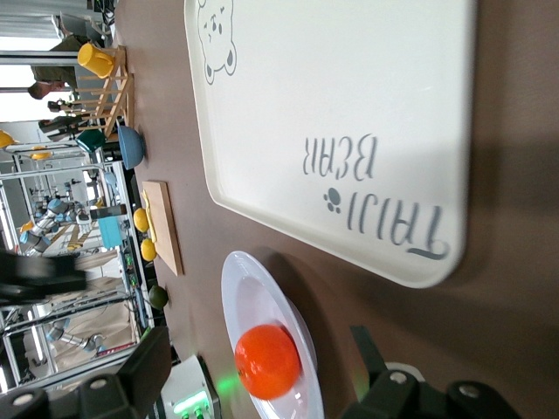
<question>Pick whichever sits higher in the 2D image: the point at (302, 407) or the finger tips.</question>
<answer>the finger tips</answer>
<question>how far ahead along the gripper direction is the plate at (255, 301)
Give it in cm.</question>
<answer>23.5 centimeters</answer>
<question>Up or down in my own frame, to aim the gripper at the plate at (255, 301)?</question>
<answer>down</answer>
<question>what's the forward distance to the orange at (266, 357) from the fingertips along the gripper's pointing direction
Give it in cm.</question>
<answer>15.7 centimeters</answer>
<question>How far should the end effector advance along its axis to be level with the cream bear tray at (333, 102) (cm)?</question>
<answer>8.3 centimeters</answer>
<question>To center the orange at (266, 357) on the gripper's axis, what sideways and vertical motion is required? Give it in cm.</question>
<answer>left: 0.2 centimeters; down: 10.3 centimeters</answer>
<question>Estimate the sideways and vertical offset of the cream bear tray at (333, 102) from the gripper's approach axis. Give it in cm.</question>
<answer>right: 4.7 centimeters; up: 12.6 centimeters</answer>
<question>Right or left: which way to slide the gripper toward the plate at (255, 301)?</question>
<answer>left</answer>
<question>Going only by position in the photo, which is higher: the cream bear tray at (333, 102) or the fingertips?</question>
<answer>the cream bear tray at (333, 102)</answer>
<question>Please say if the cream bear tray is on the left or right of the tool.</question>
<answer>right</answer>
